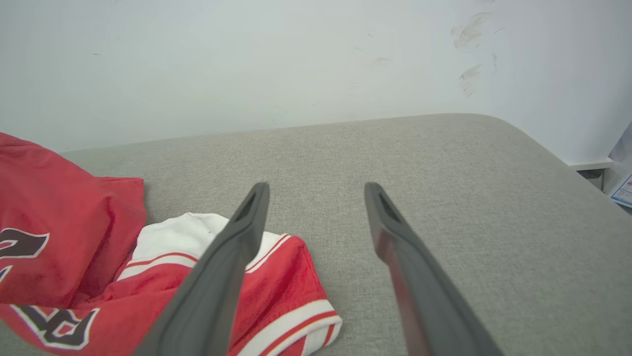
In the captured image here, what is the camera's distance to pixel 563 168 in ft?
0.97

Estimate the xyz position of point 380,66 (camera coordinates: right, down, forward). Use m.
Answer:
(0.146, -0.242, 0.535)

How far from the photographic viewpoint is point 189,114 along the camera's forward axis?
0.61 metres

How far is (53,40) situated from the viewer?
1.655 ft

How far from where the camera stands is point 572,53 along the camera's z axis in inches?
19.79

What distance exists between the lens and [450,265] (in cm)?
20.6

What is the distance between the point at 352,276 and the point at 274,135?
11.57 inches

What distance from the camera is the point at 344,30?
1.624 ft

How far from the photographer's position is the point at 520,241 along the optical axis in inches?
8.64

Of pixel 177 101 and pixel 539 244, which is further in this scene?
pixel 177 101

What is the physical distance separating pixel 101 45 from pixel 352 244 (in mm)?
684

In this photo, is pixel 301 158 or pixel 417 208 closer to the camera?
pixel 417 208

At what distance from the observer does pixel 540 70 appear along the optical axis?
0.53 metres

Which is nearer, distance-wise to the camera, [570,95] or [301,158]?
[301,158]

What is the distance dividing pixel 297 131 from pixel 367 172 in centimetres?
17.8

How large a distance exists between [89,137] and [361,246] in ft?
2.66

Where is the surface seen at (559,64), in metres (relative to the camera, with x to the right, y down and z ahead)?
(0.553, -0.252, 0.517)
